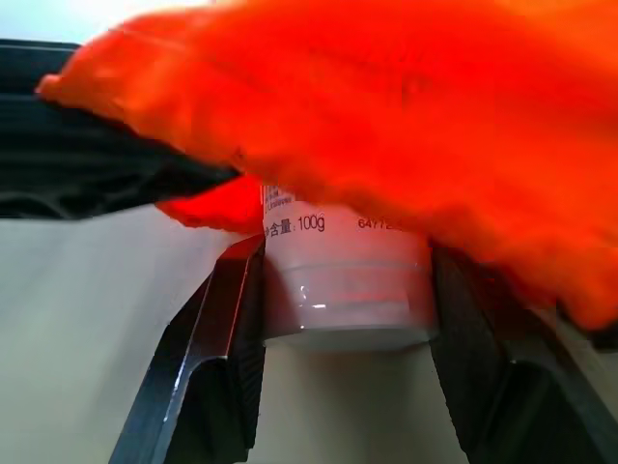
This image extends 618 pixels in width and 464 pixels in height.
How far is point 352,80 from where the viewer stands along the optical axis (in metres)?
0.066

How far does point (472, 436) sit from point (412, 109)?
0.192 feet

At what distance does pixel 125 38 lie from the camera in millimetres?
63

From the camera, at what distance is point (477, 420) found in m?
0.064

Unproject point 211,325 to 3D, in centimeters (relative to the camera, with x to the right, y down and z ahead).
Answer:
(-1.5, 1.6, 6.3)

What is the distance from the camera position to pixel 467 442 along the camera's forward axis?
68 mm

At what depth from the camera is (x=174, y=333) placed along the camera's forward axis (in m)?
0.063

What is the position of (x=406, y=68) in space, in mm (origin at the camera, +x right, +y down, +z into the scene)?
(18, -29, 68)

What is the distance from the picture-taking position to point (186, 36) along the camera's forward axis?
6.4 cm

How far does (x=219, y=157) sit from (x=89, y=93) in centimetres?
2.3

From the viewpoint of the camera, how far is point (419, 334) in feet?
0.259

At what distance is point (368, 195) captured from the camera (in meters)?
0.072

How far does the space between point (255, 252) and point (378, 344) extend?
0.035 m

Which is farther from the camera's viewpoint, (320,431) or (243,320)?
(320,431)

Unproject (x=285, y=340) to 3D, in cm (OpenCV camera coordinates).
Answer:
(-0.4, 2.3, 8.1)

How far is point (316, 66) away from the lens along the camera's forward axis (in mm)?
65

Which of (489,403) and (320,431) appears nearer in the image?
(489,403)

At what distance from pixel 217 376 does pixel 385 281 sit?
0.114 ft

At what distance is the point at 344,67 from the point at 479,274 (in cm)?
4.5

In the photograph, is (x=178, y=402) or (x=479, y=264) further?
(x=479, y=264)

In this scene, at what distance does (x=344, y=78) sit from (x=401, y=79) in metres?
0.011
